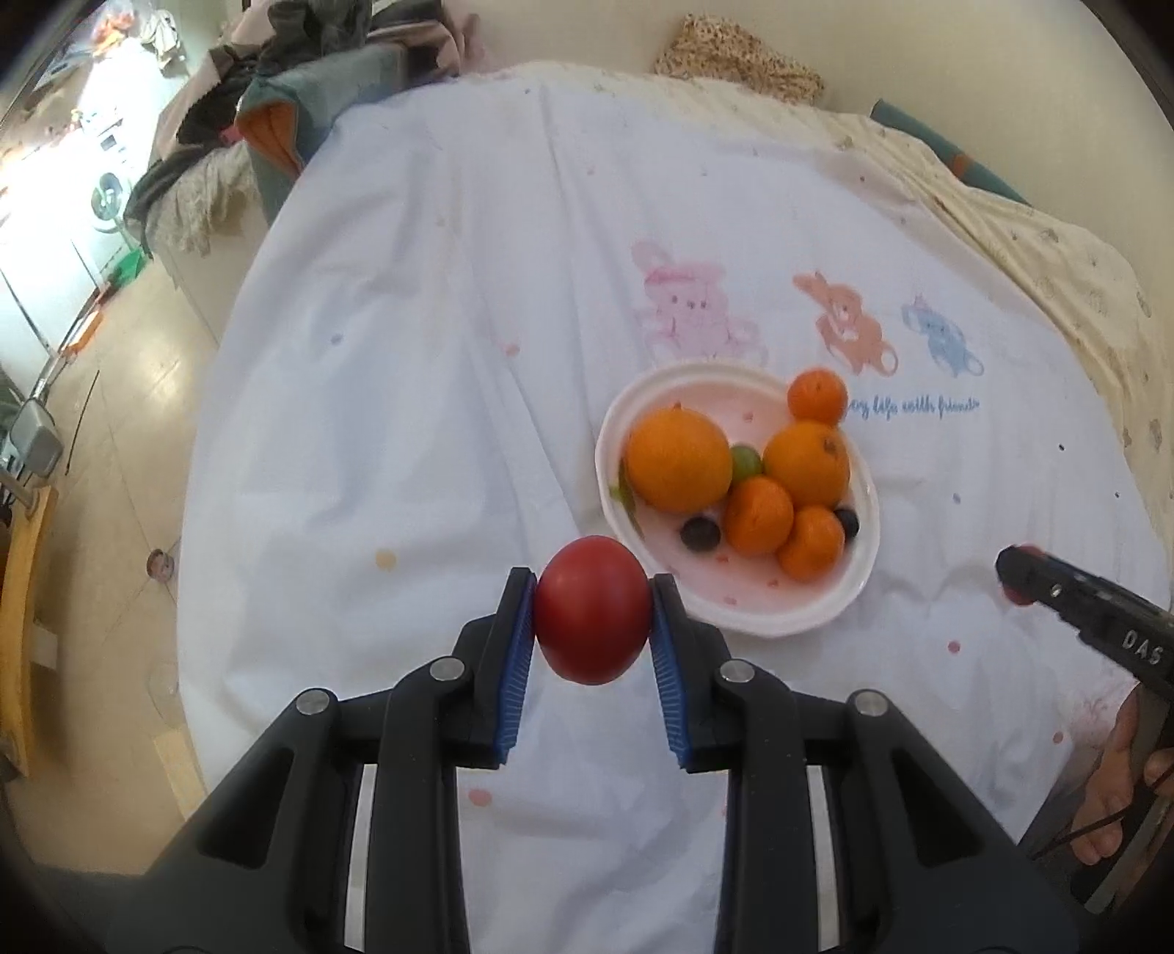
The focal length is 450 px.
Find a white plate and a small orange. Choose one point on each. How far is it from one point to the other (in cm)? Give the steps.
White plate: at (731, 591), depth: about 24.9 cm
Small orange: at (760, 514), depth: about 24.0 cm
Gap across the image: about 4.7 cm
Depth gap = 24.9 - 24.0 = 0.9 cm
Total distance = sqrt(gap across the image^2 + depth gap^2) = sqrt(4.7^2 + 0.9^2) = 4.8 cm
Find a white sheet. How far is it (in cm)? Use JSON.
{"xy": [450, 299], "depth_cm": 32.0}
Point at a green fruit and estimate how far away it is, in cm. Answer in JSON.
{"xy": [748, 465], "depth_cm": 27.0}
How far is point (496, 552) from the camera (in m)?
0.229
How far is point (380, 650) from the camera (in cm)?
19.0
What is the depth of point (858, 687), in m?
0.220
